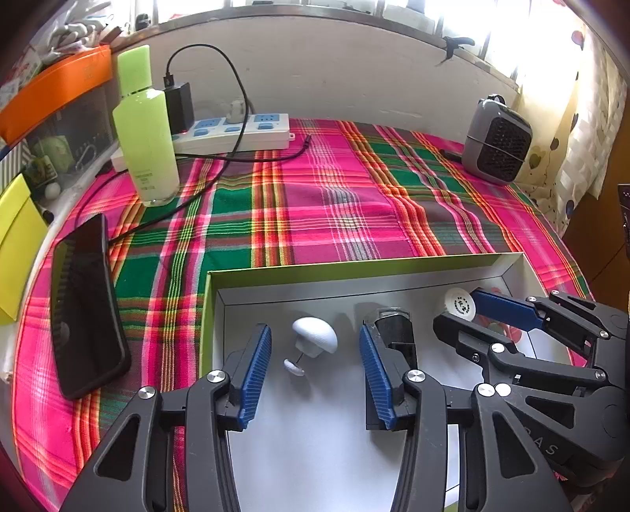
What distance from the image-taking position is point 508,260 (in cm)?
15.8

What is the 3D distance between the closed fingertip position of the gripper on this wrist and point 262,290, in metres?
0.037

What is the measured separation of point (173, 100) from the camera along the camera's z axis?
0.206 meters

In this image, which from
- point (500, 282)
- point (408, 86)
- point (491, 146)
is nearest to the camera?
point (500, 282)

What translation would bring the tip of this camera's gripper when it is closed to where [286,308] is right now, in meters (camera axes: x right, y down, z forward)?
(-0.017, -0.010, 0.015)

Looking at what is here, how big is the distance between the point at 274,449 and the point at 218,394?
0.191 ft

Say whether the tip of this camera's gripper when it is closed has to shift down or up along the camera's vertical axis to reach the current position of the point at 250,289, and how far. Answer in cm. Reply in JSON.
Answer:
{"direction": "up", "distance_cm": 2.3}

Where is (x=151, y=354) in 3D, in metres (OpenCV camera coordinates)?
(-0.102, 0.054, 0.118)

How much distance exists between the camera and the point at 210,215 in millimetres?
192

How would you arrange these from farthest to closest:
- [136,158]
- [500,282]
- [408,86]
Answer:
[408,86] → [500,282] → [136,158]

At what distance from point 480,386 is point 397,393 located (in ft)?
0.104

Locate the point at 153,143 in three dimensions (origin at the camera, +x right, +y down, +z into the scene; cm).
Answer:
(-13.7, -10.5, 15.2)

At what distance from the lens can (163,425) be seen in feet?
0.187

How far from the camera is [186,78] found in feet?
0.978

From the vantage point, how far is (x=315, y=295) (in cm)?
14.7

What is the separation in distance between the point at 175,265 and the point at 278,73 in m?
0.399

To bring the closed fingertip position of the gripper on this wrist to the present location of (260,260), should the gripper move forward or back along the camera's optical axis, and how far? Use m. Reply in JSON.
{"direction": "forward", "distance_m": 0.036}

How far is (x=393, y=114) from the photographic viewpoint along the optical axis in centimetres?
43.1

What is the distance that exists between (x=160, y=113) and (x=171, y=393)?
0.672ft

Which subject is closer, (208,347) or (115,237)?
(208,347)

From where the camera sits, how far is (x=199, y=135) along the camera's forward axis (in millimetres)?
243

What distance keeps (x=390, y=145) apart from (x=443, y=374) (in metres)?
0.318

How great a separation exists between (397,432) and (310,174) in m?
0.236

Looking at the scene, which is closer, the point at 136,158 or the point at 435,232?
the point at 136,158

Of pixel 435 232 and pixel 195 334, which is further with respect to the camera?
pixel 435 232

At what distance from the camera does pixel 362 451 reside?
10.0 centimetres

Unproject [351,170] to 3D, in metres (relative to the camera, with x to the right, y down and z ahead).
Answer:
(0.041, -0.108, 0.253)
